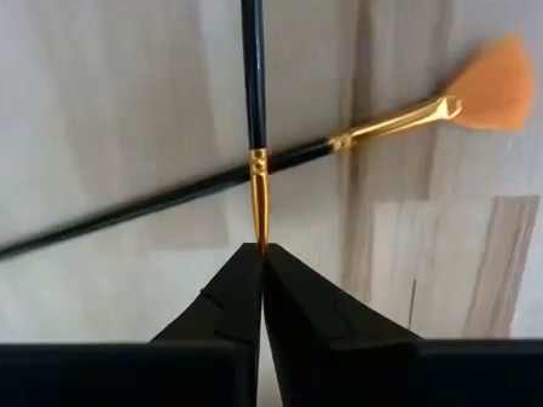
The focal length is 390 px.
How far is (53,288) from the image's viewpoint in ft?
0.439

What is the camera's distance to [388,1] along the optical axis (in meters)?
0.093

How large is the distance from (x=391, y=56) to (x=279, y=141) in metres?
0.034

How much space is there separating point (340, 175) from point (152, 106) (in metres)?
0.055

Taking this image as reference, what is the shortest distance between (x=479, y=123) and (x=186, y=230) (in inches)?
3.36

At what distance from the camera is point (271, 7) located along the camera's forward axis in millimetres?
94

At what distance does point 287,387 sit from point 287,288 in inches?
0.88

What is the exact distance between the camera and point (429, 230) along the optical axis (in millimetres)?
118

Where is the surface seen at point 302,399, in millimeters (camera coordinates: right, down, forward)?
(6, 36, 74)

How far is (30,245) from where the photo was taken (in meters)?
0.126

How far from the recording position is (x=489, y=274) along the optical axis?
12.4 centimetres

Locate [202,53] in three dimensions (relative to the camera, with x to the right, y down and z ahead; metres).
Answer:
(-0.018, -0.039, 0.099)

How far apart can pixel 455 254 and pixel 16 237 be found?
140mm

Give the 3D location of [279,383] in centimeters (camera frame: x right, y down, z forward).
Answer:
(0.2, 4.1, 9.1)

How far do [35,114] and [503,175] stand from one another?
0.430 feet

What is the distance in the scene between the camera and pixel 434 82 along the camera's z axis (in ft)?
0.331

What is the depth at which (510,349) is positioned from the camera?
3.8cm

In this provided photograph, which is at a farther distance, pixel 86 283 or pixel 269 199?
pixel 86 283

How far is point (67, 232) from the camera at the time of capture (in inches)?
4.84

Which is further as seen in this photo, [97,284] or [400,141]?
[97,284]

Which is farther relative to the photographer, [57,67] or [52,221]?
[52,221]
